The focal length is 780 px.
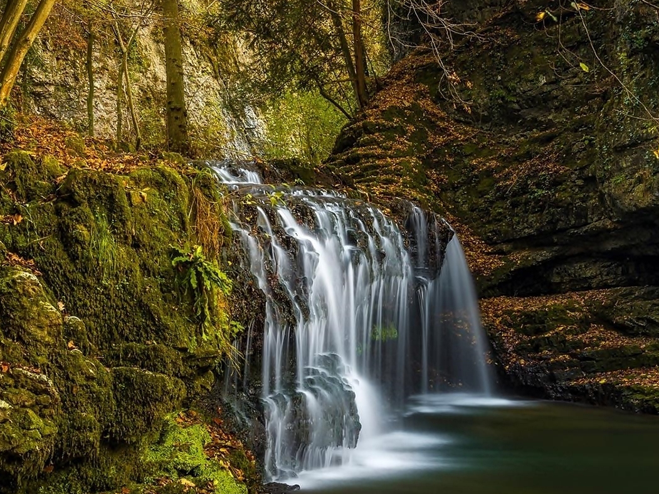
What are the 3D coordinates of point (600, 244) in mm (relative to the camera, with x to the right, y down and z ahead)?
(5268, -43, 14749)

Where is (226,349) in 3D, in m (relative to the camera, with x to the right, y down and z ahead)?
(-0.91, 0.92, 7.00)

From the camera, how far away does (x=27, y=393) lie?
4.76m

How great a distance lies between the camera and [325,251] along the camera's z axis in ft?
35.9

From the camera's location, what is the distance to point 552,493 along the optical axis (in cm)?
762

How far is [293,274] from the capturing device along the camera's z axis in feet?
32.2

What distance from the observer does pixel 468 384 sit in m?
14.4

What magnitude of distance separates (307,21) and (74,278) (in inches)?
557

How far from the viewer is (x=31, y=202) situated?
228 inches

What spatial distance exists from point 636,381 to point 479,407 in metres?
2.64

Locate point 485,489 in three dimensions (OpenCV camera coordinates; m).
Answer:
(1.59, 2.45, 7.75)

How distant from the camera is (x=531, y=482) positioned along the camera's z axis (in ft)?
26.5

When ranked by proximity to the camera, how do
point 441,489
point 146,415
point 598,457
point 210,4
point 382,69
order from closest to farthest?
point 146,415 → point 441,489 → point 598,457 → point 210,4 → point 382,69

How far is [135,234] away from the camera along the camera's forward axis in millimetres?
6194

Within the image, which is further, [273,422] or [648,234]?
[648,234]

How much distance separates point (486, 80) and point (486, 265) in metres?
4.79

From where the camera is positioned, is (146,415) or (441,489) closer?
(146,415)

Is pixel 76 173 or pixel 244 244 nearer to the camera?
pixel 76 173

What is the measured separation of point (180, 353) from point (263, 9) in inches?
553

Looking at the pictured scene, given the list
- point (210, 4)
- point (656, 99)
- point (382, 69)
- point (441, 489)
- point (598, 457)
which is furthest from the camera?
point (382, 69)

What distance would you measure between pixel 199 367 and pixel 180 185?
62.6 inches

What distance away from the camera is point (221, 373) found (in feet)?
24.9

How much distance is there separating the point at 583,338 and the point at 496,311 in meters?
1.85
